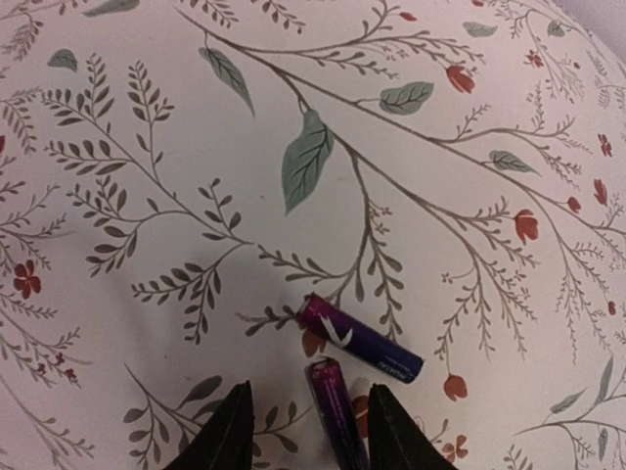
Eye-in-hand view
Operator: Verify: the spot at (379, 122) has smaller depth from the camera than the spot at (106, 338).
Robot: Nope
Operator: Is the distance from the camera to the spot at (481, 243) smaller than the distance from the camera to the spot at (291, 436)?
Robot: Nope
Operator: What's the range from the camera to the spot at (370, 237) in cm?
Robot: About 11.3 cm from the camera.
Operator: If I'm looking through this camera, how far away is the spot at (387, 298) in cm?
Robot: Somewhere near 10.9 cm.
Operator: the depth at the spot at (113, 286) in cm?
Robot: The spot at (113, 286) sits about 9.7 cm away.
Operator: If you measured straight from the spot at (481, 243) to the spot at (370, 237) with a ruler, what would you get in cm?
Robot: I get 4.7 cm.
